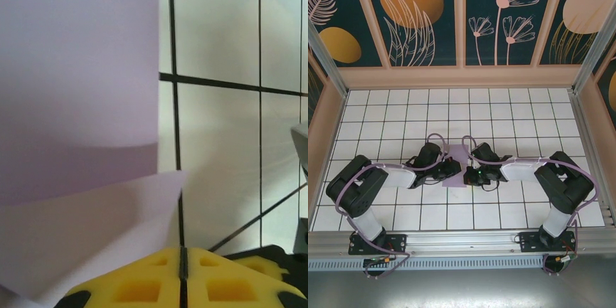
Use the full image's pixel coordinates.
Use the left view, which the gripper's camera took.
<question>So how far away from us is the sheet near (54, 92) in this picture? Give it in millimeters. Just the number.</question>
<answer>96</answer>
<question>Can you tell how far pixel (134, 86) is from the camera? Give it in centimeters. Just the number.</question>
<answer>12.0</answer>
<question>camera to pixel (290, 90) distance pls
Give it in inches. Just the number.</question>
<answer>10.0</answer>
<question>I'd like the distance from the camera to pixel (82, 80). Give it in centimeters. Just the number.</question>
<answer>10.3</answer>
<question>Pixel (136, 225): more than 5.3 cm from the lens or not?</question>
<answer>Yes.</answer>
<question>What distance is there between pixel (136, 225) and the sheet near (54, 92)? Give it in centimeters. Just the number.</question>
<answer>6.4</answer>
